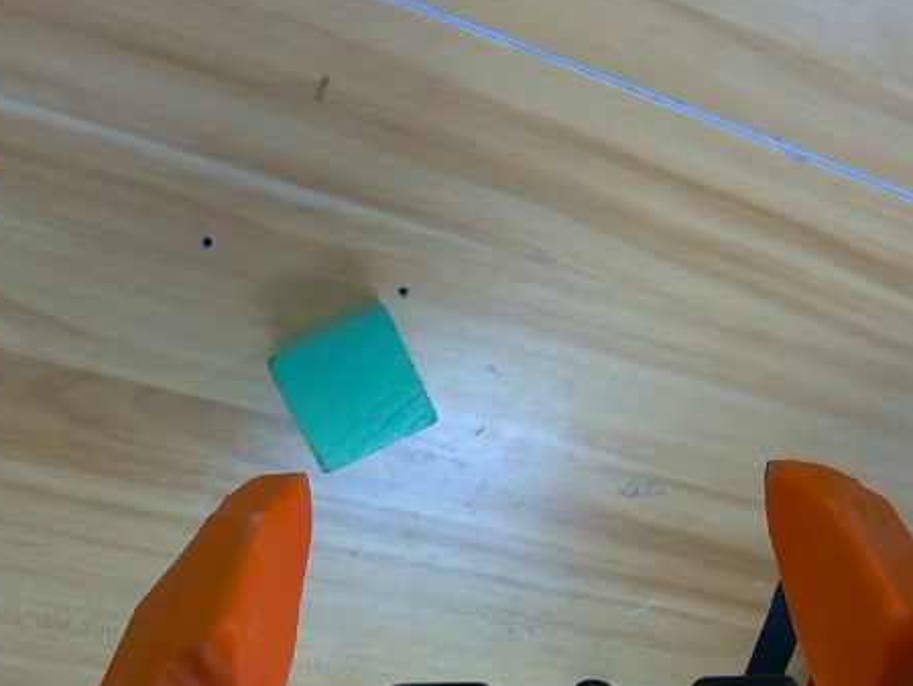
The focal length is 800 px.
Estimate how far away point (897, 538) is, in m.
0.110
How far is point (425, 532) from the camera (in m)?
0.309
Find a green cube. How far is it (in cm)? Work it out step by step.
Location: (352, 385)
Edges: (291, 412), (408, 357)
Apparent size = sqrt((408 - 291)^2 + (412 - 357)^2) = 129 px
Actual size: about 4.0 cm
Distance from the camera = focal length * actual size / apparent size = 800 * 4.0 / 129 = 24.8 cm
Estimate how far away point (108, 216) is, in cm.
25.8
